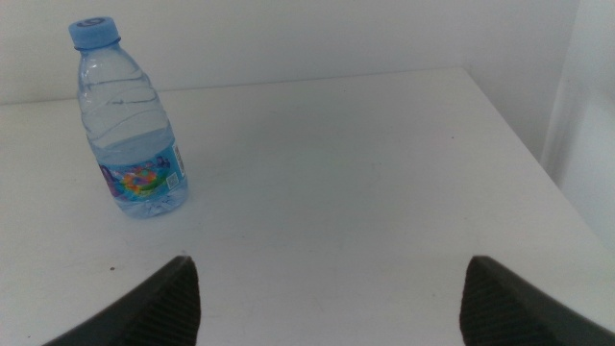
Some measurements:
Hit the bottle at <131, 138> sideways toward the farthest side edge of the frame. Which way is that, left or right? right
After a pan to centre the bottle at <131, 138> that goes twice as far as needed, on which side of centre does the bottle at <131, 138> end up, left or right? right
